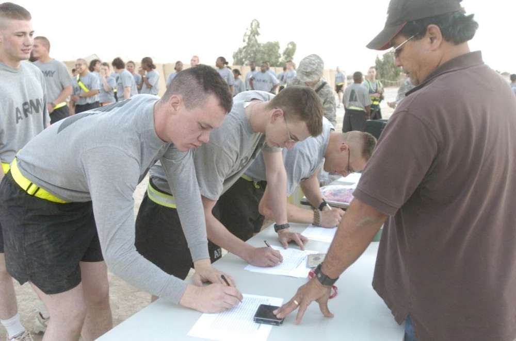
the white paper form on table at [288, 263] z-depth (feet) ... 6.7
